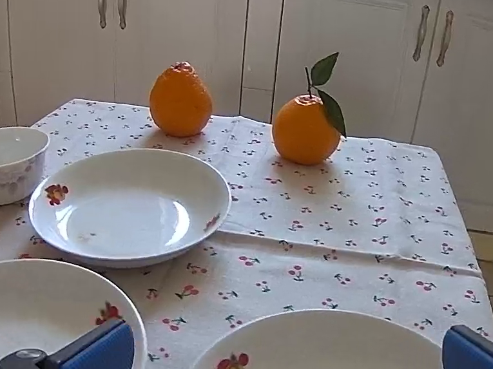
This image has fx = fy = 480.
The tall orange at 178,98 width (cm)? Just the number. 8.1
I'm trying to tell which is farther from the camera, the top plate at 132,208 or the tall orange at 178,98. tall orange
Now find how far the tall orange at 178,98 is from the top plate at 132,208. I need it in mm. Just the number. 190
